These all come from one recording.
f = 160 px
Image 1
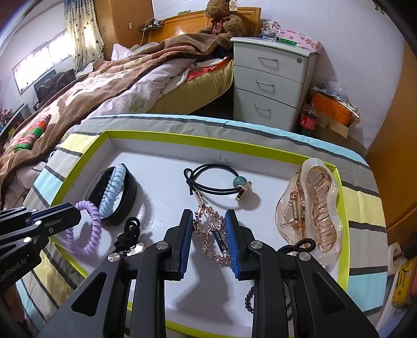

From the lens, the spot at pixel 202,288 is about 9.9 centimetres away.
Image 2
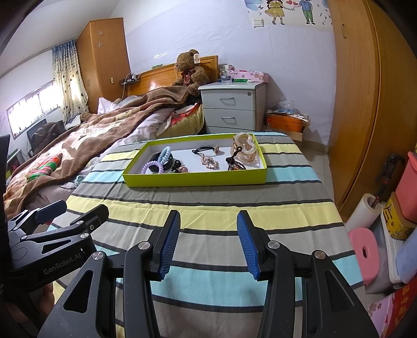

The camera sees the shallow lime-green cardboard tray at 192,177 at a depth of 27.8 centimetres.
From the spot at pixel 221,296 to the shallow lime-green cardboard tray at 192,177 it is 19.3 centimetres.
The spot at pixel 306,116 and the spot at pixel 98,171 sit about 147.2 centimetres from each other.
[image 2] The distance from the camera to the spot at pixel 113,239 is 21.0 centimetres.
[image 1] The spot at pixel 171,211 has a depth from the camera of 14.1 centimetres.
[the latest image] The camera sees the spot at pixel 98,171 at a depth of 39.0 centimetres.
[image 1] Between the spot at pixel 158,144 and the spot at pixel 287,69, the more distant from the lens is the spot at pixel 287,69.
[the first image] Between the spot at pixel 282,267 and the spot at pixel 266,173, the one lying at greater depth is the spot at pixel 266,173.
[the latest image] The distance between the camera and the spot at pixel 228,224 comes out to 21.9 centimetres.
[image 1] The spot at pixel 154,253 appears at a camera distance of 7.0 centimetres.
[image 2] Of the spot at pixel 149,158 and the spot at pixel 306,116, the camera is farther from the spot at pixel 306,116.
